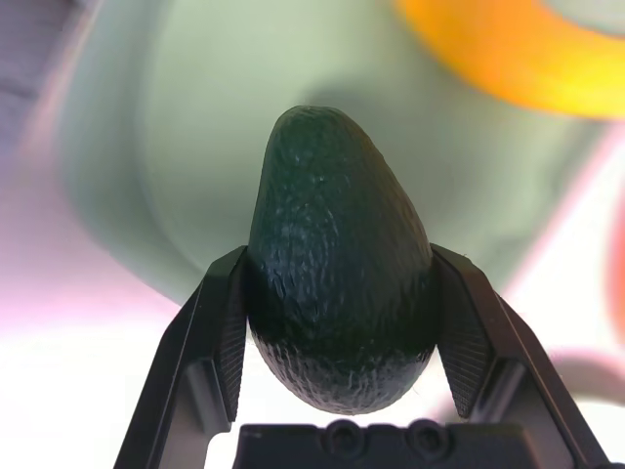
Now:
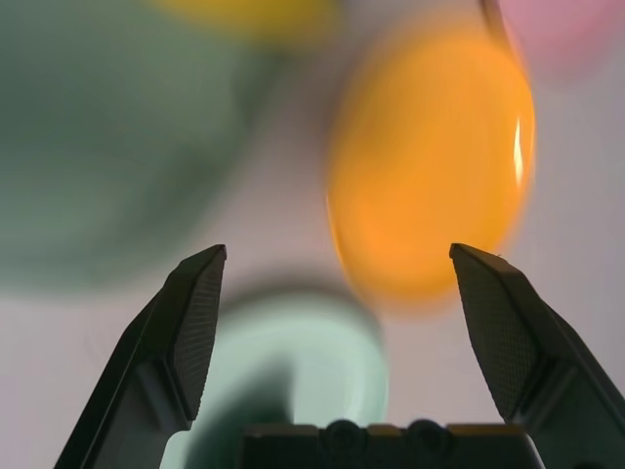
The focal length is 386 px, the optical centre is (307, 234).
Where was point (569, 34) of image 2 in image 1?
out of view
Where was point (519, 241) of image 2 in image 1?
out of view
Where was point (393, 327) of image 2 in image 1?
out of view
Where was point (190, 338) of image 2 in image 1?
on the gripper
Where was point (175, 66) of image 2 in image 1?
[470, 143]
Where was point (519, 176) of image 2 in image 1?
out of view
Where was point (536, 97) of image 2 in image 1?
out of view
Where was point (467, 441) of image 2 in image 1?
on the gripper
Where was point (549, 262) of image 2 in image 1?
out of view
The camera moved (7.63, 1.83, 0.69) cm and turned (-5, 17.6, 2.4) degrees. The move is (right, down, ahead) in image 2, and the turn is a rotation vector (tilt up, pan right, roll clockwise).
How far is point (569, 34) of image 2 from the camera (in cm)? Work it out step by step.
In image 1: out of view, so can't triangulate
Depth by eye ≈ 27.6 cm
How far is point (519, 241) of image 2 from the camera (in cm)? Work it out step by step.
In image 1: out of view, so can't triangulate
Depth by eye ≈ 34.0 cm
